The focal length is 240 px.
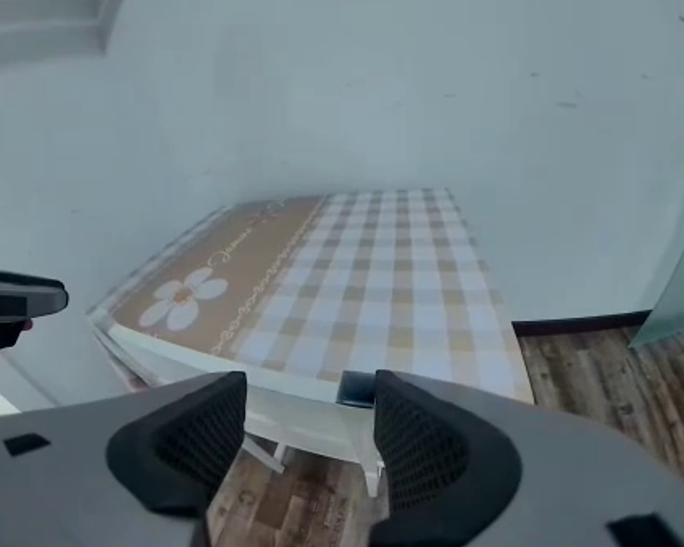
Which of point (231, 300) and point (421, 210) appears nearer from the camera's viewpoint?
point (231, 300)

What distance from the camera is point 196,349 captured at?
0.988ft

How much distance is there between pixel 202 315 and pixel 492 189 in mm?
849

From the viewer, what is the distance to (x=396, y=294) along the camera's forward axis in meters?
0.35

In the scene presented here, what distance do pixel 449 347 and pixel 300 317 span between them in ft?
0.63

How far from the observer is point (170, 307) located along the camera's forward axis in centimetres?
38.0

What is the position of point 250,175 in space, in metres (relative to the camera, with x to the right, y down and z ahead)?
(-0.325, -0.355, 0.799)

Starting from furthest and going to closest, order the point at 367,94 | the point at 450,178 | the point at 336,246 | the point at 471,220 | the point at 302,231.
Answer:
the point at 471,220
the point at 450,178
the point at 367,94
the point at 302,231
the point at 336,246

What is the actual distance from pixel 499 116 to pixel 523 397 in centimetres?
72.4

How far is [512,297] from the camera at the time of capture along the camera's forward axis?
0.91 meters

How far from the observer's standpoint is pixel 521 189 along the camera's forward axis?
677 mm

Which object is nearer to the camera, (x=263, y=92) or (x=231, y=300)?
(x=231, y=300)

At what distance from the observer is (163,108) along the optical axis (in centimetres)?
67.3

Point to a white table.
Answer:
[292,420]

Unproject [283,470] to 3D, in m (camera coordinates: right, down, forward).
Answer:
(-0.192, 0.717, 0.744)

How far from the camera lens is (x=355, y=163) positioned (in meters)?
0.72

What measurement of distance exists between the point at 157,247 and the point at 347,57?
1134 millimetres

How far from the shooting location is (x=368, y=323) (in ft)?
1.03
